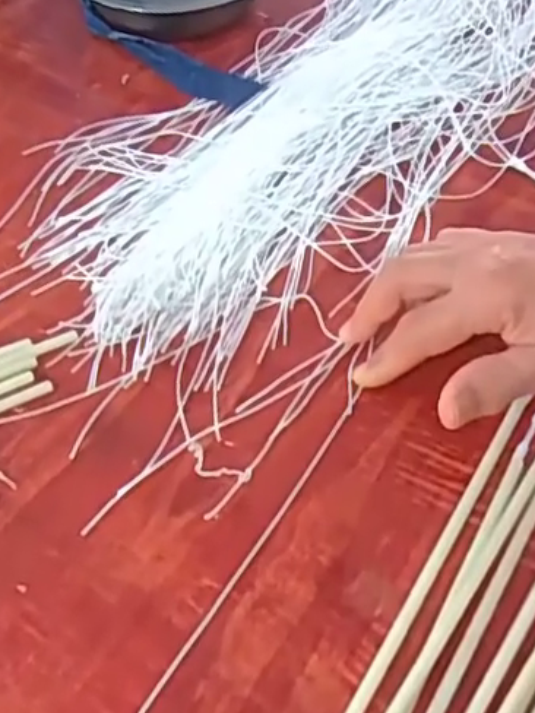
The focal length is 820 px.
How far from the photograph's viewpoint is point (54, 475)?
0.397 meters

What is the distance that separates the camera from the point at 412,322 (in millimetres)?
391

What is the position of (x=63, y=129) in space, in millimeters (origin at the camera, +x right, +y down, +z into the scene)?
(-134, -148, 520)

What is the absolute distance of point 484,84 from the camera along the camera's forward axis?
52.9 centimetres

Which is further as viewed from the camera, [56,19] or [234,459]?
[56,19]

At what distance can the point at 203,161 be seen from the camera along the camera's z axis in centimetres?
48.8

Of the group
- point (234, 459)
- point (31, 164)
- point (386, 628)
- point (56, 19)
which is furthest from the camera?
point (56, 19)

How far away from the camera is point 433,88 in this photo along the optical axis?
0.517 metres

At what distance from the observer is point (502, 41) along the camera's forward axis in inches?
21.45

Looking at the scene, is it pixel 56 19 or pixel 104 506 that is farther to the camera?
pixel 56 19

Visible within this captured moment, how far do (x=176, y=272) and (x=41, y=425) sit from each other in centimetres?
10.3

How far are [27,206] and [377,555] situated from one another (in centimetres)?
27.8

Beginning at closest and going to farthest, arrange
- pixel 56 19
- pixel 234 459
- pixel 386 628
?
pixel 386 628 → pixel 234 459 → pixel 56 19

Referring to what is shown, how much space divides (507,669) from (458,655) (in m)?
0.019

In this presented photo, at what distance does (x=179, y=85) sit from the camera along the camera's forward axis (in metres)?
0.541

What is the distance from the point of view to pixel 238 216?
46.1 centimetres

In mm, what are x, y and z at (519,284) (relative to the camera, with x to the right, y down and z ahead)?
(111, -32, 363)

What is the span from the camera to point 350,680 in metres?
0.352

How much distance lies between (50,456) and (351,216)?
211 millimetres

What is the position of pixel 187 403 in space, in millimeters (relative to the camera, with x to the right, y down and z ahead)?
(-39, 22, 411)

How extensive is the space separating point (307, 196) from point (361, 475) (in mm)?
168

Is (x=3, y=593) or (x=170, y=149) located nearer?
(x=3, y=593)

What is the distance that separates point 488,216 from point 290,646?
0.861 ft
